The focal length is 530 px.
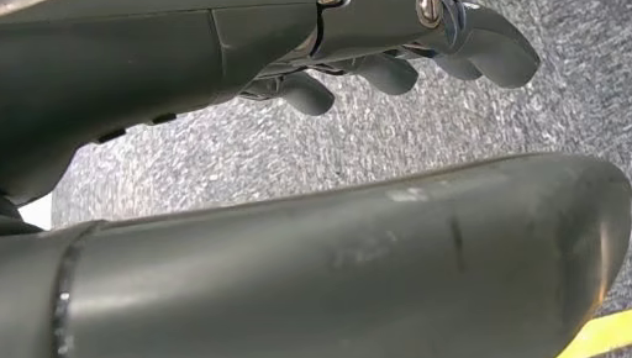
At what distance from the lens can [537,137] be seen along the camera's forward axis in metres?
0.441

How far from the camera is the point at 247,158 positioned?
2.492 feet

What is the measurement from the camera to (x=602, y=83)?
40.4cm

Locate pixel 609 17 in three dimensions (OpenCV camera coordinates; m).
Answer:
(0.236, -0.130, 0.408)

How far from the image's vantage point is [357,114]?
617 millimetres

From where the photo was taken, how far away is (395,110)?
571 mm

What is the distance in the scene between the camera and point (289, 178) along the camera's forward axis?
26.98 inches

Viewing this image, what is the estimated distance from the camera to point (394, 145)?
566 millimetres

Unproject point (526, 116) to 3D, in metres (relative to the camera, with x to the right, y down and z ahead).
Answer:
(0.185, -0.055, 0.451)

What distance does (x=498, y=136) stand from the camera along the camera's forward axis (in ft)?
1.545

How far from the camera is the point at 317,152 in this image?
65.4cm
